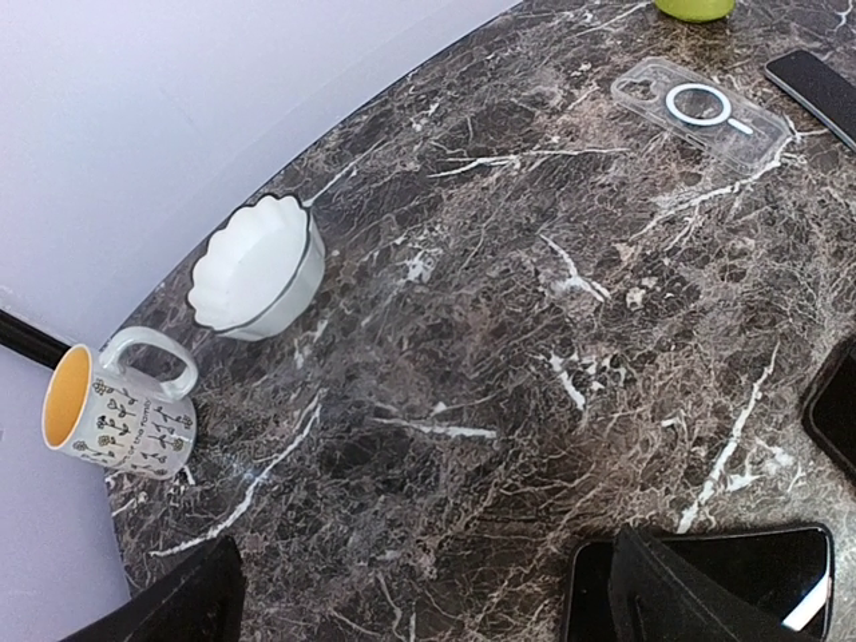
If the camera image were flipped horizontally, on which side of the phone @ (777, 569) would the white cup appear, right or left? Right.
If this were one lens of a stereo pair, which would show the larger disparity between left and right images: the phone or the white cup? The phone.
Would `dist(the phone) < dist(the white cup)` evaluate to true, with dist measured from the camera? Yes.
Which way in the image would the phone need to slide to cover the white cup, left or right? Left.
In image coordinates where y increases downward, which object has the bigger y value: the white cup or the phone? The phone.
